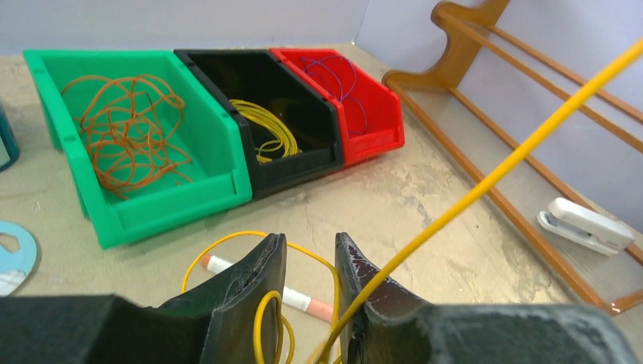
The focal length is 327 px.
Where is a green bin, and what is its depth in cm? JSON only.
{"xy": [197, 189], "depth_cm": 26.2}
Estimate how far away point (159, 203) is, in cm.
24.2
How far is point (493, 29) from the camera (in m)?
0.601
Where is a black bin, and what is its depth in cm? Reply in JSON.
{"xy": [303, 162], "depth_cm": 33.5}
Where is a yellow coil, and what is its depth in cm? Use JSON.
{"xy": [267, 127], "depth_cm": 42.1}
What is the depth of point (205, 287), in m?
0.084
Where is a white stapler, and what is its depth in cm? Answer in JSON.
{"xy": [584, 225], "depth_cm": 39.8}
